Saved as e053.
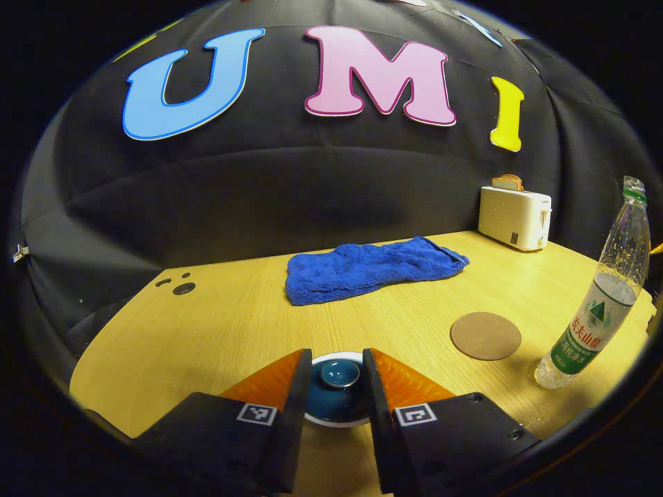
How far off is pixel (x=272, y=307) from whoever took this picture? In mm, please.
About 337mm
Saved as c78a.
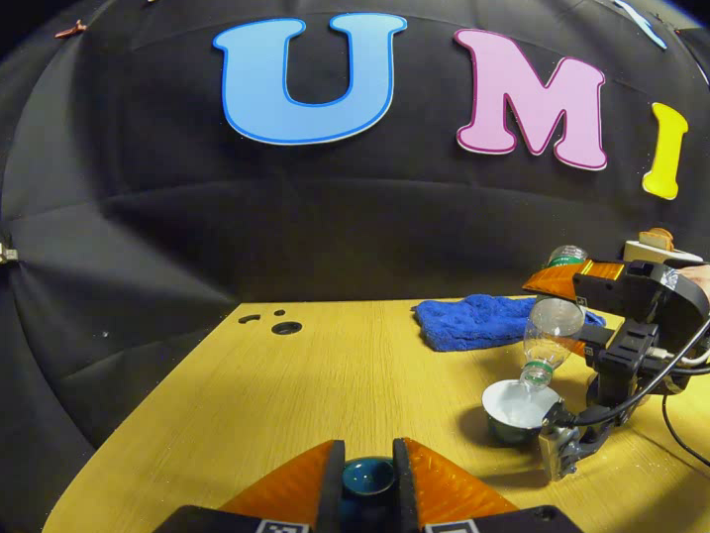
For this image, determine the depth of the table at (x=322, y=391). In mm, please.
About 365mm
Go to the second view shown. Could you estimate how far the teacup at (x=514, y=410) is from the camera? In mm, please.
About 249mm
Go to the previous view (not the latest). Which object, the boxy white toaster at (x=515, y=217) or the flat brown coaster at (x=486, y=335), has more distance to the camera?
The boxy white toaster
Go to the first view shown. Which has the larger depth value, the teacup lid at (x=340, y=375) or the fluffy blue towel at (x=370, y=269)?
The fluffy blue towel
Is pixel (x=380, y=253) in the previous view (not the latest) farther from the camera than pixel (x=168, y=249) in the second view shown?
No
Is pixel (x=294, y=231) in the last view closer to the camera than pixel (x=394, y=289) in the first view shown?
No
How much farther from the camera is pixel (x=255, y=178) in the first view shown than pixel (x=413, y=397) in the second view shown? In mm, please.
65mm
